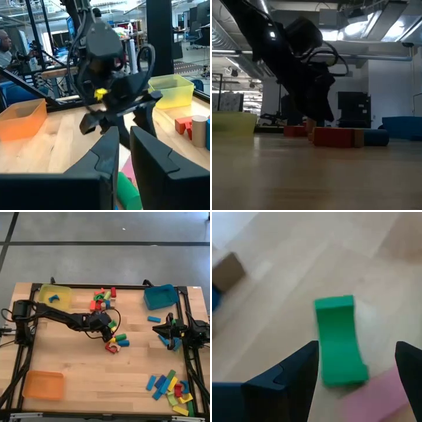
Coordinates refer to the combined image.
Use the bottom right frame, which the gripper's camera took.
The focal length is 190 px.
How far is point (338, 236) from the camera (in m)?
0.200
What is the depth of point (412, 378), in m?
0.086
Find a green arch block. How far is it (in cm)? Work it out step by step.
Location: (339, 340)
Edge pixels: (337, 297), (346, 386)
Size in the image = sqrt((346 - 337)^2 + (386 - 297)^2) = 89 px
True size: about 6.4 cm
Distance = focal length * true size / size in the image = 190 * 6.4 / 89 = 13.7 cm
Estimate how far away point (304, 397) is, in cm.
7.8
